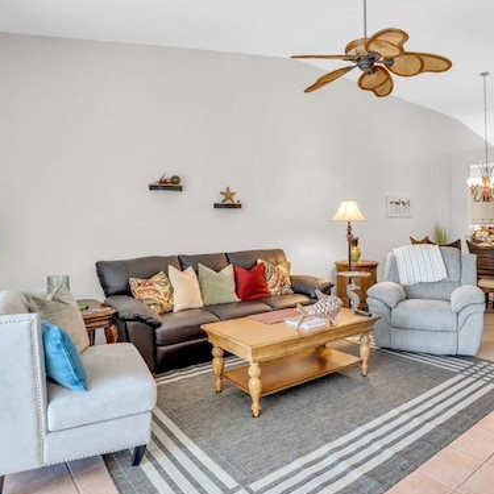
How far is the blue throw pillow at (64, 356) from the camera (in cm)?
201.4
